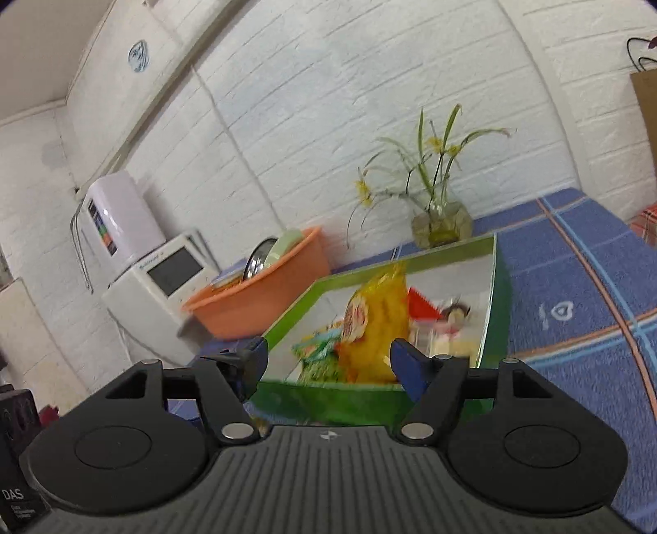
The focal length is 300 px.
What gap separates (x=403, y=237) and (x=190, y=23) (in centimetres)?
78.7

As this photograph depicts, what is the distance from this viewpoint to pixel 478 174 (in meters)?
0.52

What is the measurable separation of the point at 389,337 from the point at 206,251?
79.8cm

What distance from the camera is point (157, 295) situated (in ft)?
2.35

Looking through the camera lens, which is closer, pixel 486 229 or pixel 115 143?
pixel 486 229

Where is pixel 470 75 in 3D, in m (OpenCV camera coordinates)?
(0.256, -0.348, 0.437)

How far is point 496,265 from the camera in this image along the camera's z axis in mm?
257

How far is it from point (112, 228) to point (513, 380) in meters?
0.94

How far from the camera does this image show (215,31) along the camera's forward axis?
0.54 metres

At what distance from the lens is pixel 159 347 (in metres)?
0.84

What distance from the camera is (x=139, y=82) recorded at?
690 millimetres

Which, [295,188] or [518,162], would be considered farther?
[295,188]

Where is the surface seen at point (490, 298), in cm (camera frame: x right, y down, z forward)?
(12.5, 2.6, 21.4)

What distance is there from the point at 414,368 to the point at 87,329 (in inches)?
48.52

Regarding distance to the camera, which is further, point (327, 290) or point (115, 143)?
point (115, 143)

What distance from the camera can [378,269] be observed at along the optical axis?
0.41 metres

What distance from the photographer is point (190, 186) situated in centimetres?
80.3

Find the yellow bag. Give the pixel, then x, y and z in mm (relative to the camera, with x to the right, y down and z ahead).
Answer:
[378,329], at (36, 47, 224)
